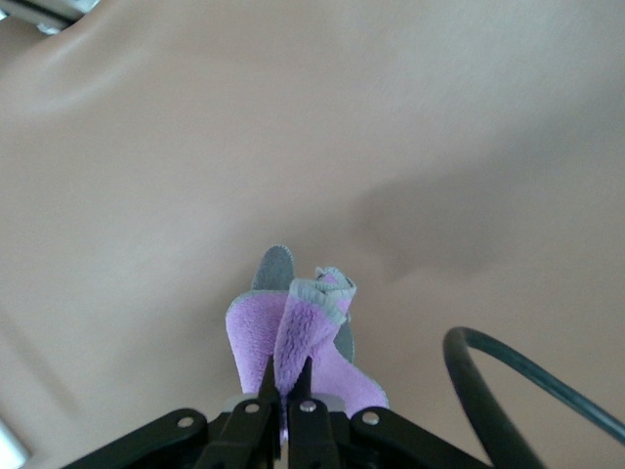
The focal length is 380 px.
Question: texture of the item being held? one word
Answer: Fuzzy

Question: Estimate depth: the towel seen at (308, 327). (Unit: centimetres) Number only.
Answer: 14.2

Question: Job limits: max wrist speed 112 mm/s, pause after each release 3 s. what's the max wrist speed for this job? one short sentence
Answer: The max wrist speed is 112 mm/s.

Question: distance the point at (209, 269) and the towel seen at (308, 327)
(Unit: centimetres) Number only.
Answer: 34.7

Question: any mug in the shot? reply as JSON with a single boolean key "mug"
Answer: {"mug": false}

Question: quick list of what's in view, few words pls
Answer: purple cloth with grey trim, black gripper, dark cable, beige surface

